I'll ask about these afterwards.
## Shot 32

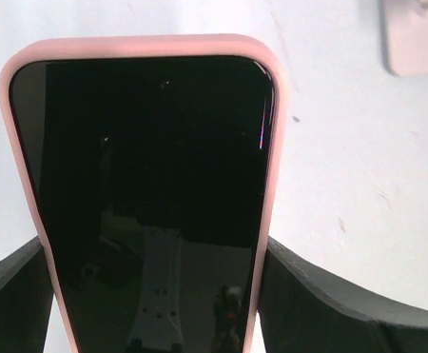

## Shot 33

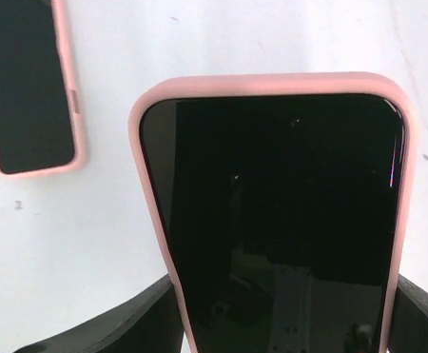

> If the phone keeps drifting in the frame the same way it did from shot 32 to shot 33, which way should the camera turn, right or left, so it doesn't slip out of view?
right
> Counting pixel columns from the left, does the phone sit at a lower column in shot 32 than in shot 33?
yes
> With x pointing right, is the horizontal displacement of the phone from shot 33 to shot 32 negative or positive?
negative
